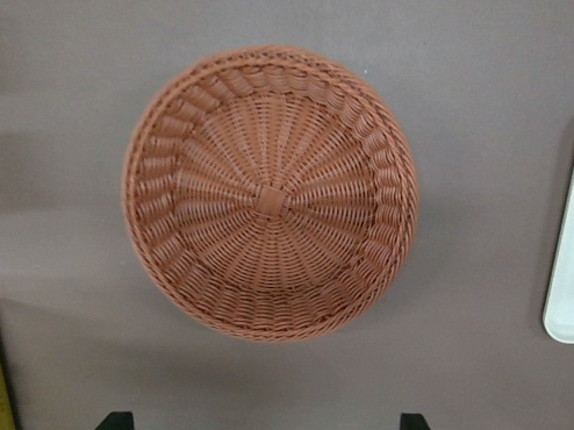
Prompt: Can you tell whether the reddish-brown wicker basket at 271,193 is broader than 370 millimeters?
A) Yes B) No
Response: B

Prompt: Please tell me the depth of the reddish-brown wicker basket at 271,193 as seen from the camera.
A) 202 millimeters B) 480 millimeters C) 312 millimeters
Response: B

